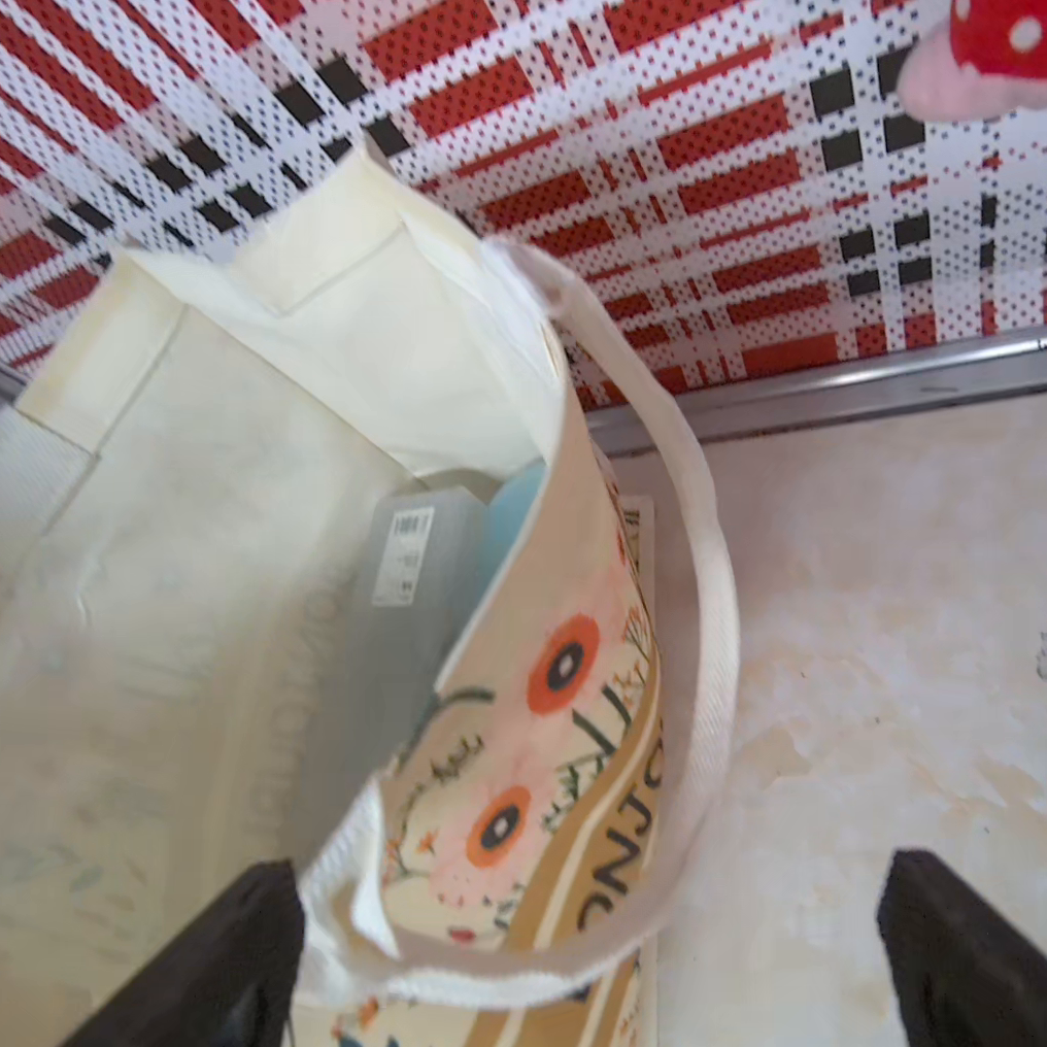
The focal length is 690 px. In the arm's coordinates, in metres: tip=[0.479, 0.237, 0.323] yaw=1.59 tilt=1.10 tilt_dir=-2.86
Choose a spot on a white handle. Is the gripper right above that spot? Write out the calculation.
White handle: at (421, 969)
Spot straight below the gripper: (878, 985)
Offset right in the image ≈ -0.057 m
Offset up in the image ≈ -0.004 m
Image right, in the arm's axes = (cos(yaw), sin(yaw)) = (cos(1.59), sin(1.59)) = (-0.019, 1.000)
Image up, in the arm's axes = (-sin(yaw), cos(yaw)) = (-1.000, -0.019)
Move = offset right × image right + offset up × image up = -0.057 × (-0.019, 1.000) + (-0.004) × (-1.000, -0.019) = (0.005, -0.057) m
Target = tip + move = (0.479, 0.237) + (0.005, -0.057) = (0.484, 0.180) m
Distance to move = √(0.005² + (-0.057)²) = 0.057 m
Lined up (within 0.02 m)? 0.057 ≥ 0.02, so no
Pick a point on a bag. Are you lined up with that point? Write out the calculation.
Bag: at (57, 784)
Spot straight below the gripper: (878, 985)
Offset right in the image ≈ -0.280 m
Offset up in the image ≈ 0.060 m
Image right, in the arm's axes = (cos(yaw), sin(yaw)) = (cos(1.59), sin(1.59)) = (-0.019, 1.000)
Image up, in the arm's axes = (-sin(yaw), cos(yaw)) = (-1.000, -0.019)
Move = offset right × image right + offset up × image up = -0.280 × (-0.019, 1.000) + 0.060 × (-1.000, -0.019) = (-0.055, -0.281) m
Target = tip + move = (0.479, 0.237) + (-0.055, -0.281) = (0.424, -0.044) m
Distance to move = √((-0.055)² + (-0.281)²) = 0.286 m
Lined up (within 0.02 m)? 0.286 ≥ 0.02, so no
